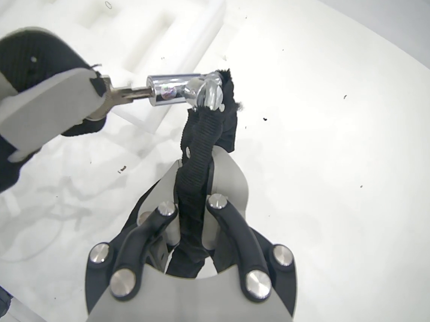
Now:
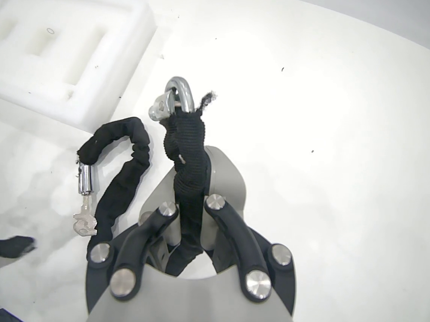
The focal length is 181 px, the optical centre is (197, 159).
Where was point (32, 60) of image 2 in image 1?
[85, 34]
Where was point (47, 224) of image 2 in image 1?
[80, 219]
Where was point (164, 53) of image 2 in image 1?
[227, 54]
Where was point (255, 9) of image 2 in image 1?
[325, 26]
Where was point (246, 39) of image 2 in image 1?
[313, 57]
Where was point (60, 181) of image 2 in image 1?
[100, 175]
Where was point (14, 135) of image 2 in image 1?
hidden
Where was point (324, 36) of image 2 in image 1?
[387, 69]
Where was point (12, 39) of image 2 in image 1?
[61, 5]
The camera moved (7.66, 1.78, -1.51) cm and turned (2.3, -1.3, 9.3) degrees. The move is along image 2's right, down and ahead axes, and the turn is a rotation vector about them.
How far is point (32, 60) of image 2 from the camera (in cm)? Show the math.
Match in image 1: (85, 34)
Lens distortion: too large to triangulate
Depth by eye ~ 24.4 cm
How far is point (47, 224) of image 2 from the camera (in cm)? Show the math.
Match in image 1: (80, 219)
Lens distortion: too large to triangulate
Depth by eye ~ 23.2 cm
